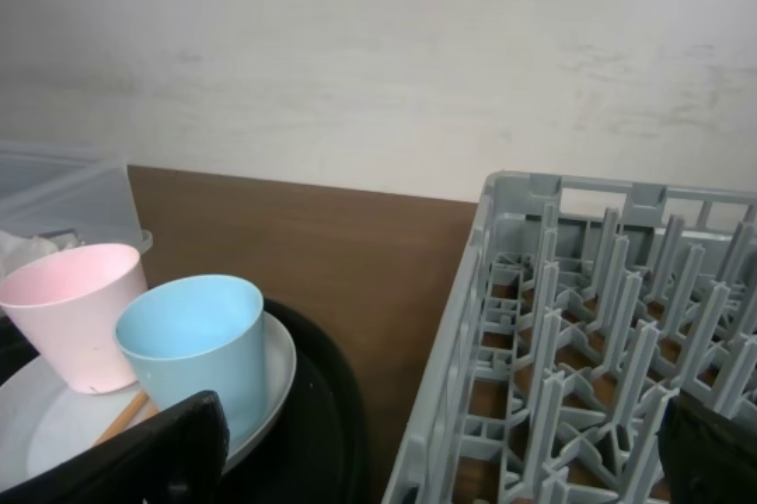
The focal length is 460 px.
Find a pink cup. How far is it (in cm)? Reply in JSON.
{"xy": [59, 287], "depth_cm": 30.9}
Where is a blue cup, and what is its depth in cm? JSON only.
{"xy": [189, 326], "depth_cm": 28.9}
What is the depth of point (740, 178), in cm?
54.4
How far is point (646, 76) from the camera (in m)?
0.517
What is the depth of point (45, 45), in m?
0.679
